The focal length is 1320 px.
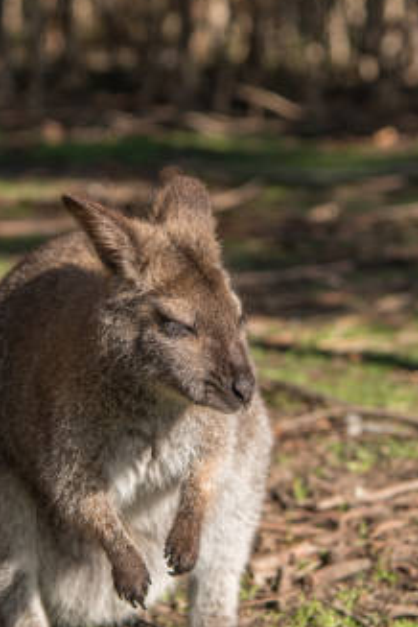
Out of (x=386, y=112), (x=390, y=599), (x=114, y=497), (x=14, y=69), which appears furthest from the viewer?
(x=14, y=69)

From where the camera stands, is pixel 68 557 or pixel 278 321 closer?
pixel 68 557

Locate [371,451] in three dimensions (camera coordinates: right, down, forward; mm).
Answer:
(532, 452, 4363)

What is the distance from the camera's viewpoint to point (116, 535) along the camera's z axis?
2869 millimetres

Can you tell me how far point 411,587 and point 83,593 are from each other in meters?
0.91

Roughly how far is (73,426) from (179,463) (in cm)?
24

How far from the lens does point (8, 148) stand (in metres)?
10.6

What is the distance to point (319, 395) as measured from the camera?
474 cm

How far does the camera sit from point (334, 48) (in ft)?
49.2

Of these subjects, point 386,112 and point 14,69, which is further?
point 14,69

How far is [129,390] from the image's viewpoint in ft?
9.22

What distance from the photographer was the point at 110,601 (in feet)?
10.3

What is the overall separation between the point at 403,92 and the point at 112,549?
10483 millimetres

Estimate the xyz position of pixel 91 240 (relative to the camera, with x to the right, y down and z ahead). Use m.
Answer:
(-0.25, -0.16, 2.82)

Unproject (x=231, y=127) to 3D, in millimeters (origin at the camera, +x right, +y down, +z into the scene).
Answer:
(189, -1593, 11265)

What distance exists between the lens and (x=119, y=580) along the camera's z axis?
9.32ft

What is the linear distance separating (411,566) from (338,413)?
1.05 metres

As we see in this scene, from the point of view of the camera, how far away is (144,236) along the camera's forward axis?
280cm

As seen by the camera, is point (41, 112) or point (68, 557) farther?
point (41, 112)

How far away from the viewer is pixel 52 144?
1059 centimetres

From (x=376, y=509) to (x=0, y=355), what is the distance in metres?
1.33

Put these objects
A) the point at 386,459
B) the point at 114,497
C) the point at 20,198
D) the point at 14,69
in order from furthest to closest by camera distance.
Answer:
the point at 14,69 → the point at 20,198 → the point at 386,459 → the point at 114,497

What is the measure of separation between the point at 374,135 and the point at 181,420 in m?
8.36
